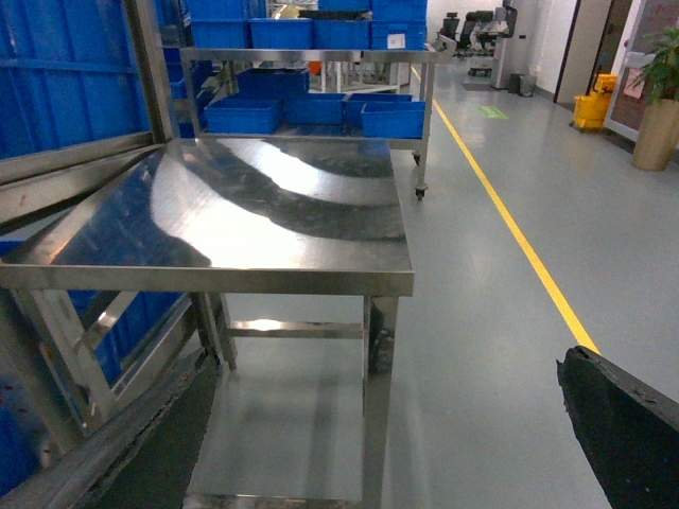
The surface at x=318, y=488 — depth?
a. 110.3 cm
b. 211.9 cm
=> a
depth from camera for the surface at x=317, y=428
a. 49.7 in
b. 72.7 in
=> a
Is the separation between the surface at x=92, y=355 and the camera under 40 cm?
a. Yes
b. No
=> b
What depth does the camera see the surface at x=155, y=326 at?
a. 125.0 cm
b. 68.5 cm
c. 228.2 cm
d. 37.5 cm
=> a
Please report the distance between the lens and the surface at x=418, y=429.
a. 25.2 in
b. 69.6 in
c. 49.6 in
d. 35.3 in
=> c
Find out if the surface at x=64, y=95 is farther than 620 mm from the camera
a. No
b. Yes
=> b
